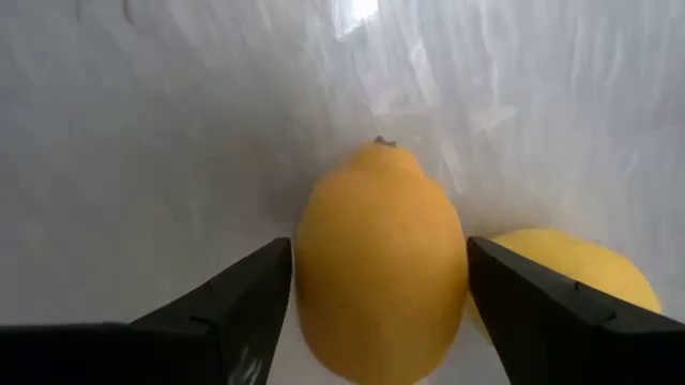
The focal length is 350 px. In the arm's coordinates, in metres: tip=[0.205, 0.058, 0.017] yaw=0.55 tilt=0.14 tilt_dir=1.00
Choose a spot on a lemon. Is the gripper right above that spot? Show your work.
Lemon: at (380, 262)
Going straight down, the gripper lands at: (380, 252)
Error right in the image ≈ -0.006 m
Error up in the image ≈ 0.009 m (measured parallel to the ground, though from here the point appears below the landing spot)
Image right, in the arm's axes = (cos(yaw), sin(yaw)) = (cos(0.55), sin(0.55)) = (0.853, 0.523)
Image up, in the arm's axes = (-sin(yaw), cos(yaw)) = (-0.523, 0.853)
Move = error right * image right + error up * image up = -0.006 * (0.853, 0.523) + 0.009 * (-0.523, 0.853) = (-0.010, 0.005) m
Goal = tip + move = (0.205, 0.058) + (-0.010, 0.005) = (0.195, 0.063) m
Distance to move = sqrt((-0.010)^2 + 0.005^2) = 0.011 m
Lined up (within 0.02 m)? 0.011 < 0.02, so yes
